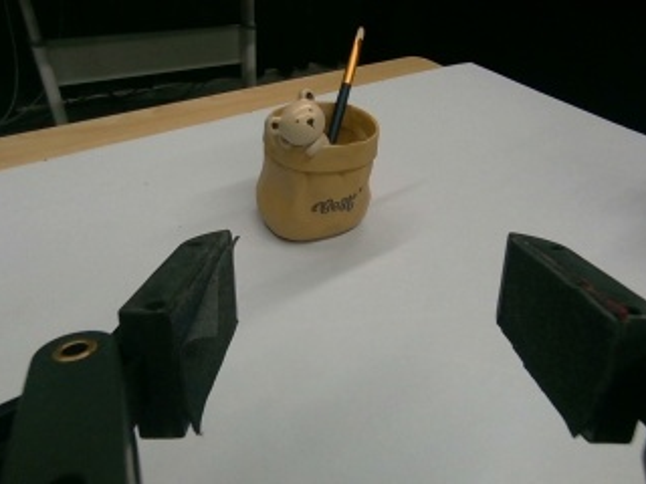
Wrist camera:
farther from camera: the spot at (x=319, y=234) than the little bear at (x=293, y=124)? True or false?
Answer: true
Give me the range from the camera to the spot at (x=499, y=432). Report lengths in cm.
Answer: 22
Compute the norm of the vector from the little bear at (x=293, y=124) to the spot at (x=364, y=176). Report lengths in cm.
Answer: 7
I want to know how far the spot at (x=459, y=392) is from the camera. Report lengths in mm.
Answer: 240
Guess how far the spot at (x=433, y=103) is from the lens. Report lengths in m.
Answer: 0.54
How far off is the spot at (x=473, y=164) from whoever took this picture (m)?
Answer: 0.44
